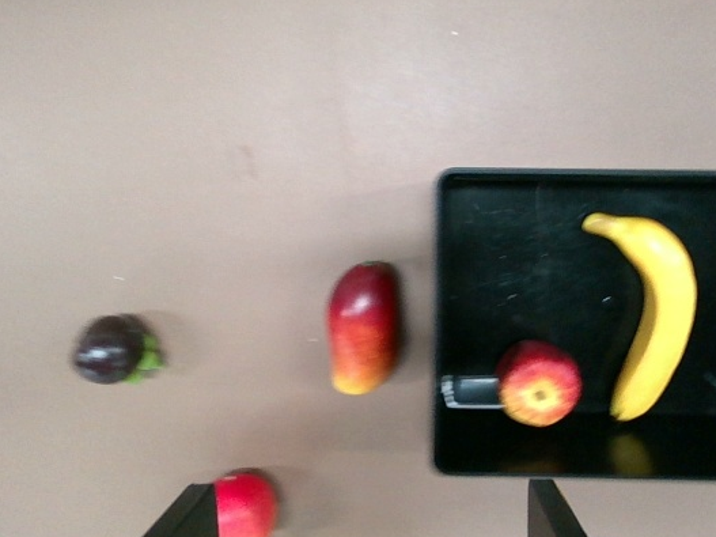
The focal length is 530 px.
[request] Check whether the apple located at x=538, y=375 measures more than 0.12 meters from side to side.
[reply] nope
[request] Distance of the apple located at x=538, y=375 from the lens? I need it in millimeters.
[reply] Roughly 439 millimeters.
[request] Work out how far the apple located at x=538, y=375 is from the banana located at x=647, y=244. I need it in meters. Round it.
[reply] That's roughly 0.14 meters.
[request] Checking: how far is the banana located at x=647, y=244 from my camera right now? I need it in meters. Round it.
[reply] About 0.43 meters.
